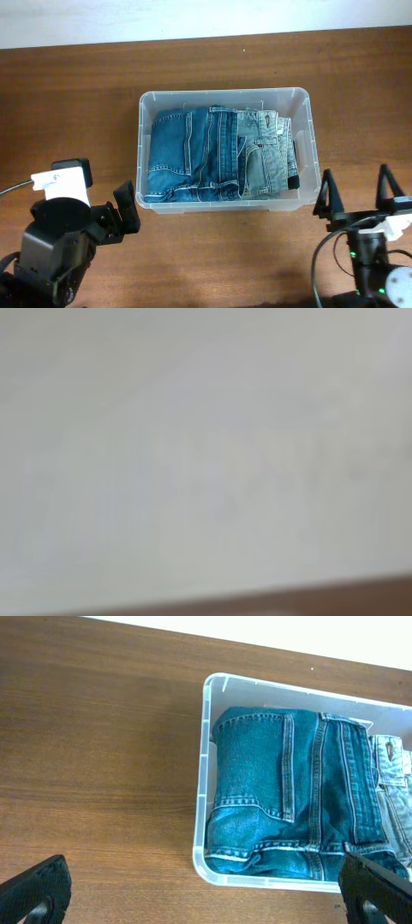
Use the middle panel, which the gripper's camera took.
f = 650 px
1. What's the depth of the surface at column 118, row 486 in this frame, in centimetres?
67.9 centimetres.
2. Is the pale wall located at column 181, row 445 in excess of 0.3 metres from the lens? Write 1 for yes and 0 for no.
1
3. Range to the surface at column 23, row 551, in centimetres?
71.9 centimetres.
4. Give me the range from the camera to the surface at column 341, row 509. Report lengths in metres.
0.661 metres.
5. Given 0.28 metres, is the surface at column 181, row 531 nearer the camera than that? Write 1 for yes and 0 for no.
0
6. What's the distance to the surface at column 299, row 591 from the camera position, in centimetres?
69.0 centimetres.
